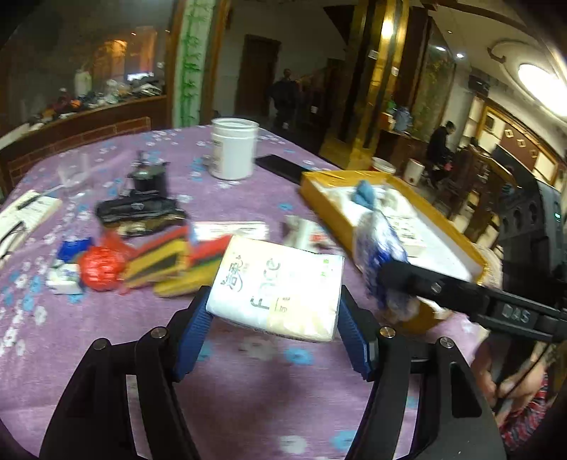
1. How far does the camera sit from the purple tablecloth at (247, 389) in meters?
~0.139 metres
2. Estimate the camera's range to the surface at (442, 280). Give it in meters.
~0.095 metres
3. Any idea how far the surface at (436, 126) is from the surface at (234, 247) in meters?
~5.022 metres
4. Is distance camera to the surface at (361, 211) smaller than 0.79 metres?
yep
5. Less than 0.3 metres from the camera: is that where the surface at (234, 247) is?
yep
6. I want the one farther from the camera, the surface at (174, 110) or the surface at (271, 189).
the surface at (174, 110)
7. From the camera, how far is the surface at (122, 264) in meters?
~0.184 metres
